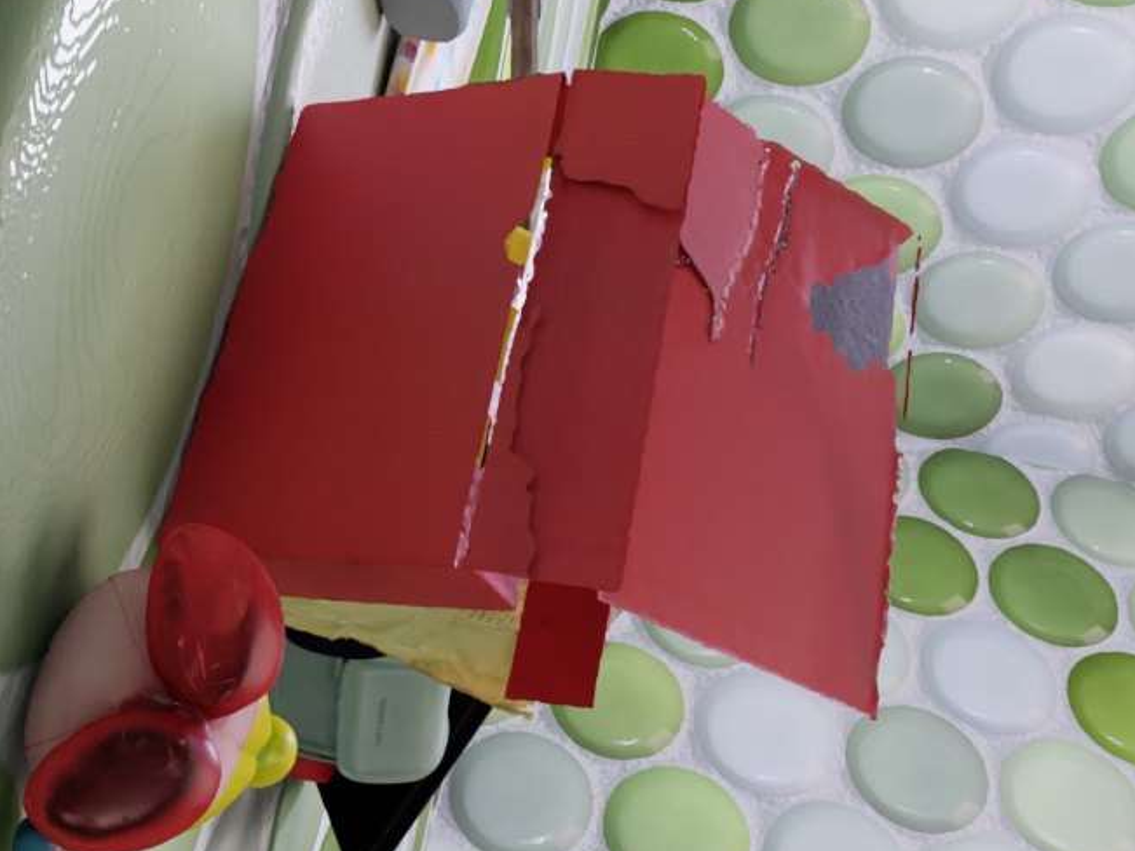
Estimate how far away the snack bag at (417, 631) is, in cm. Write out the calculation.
Edges: (522, 227), (522, 716)
Real span ~ 22.9 cm
Span in pixels = 716 - 227 = 489 px
Focal length ~ 1600 px
Depth = focal length * real span / span in pixels = 1600 * 22.9 / 489 = 74.9 cm
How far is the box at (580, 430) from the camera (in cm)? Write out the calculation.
Edges: (166, 506), (897, 506)
Real span ~ 27.5 cm
Span in pixels = 897 - 166 = 731 px
Depth = focal length * real span / span in pixels = 1600 * 27.5 / 731 = 60.2 cm
